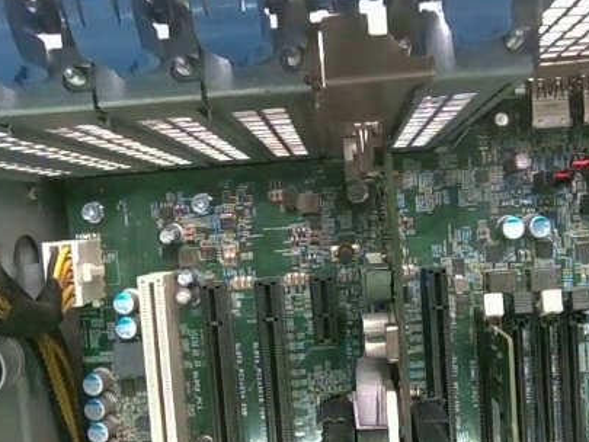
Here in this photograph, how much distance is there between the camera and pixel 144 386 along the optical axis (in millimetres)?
220

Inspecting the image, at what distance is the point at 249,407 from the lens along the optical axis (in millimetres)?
216

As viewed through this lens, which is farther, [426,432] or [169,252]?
[169,252]

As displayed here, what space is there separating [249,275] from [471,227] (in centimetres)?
8.5

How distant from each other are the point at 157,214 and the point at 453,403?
0.13 m

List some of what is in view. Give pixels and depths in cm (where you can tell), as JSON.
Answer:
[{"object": "motherboard", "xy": [311, 255], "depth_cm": 21.5}, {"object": "gpu", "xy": [377, 371]}]

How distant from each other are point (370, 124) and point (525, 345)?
0.364 ft

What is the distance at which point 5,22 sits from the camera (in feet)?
0.32

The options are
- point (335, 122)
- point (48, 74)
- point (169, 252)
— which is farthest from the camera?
point (169, 252)

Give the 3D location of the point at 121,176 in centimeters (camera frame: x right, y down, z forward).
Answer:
(-6.5, -1.6, 22.2)

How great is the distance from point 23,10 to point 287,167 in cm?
12.3

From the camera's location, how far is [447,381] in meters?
0.21

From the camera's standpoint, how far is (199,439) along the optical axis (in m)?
0.21

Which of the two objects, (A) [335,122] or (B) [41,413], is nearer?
(A) [335,122]

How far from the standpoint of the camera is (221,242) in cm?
21.8

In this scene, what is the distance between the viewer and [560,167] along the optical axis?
206 mm

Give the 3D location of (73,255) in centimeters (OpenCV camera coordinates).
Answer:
(-7.5, 1.2, 19.9)

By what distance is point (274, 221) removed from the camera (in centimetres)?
21.7
